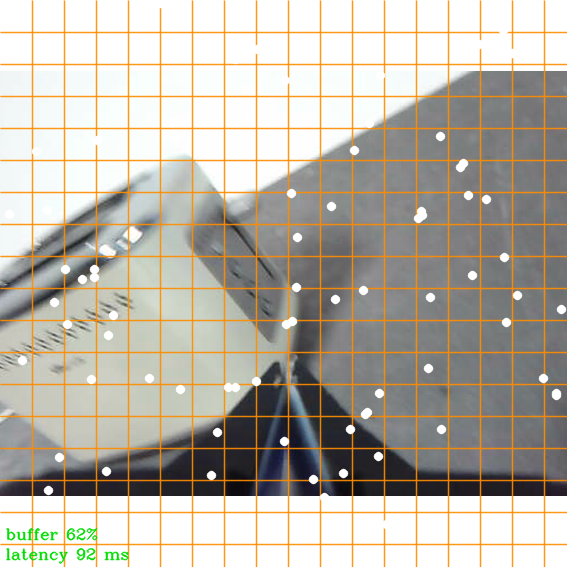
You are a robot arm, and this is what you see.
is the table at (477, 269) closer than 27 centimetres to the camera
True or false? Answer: false
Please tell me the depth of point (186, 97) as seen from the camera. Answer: Approximately 74.9 centimetres.
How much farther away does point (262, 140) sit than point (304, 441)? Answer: Something like 68.6 centimetres.
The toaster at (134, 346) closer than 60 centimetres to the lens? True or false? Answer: true
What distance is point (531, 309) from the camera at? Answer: I'd say 32.6 centimetres.
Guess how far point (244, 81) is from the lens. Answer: The depth is 72.8 centimetres.
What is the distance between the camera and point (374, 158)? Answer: Close to 65.7 centimetres.
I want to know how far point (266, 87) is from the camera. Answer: I'd say 73.0 centimetres.
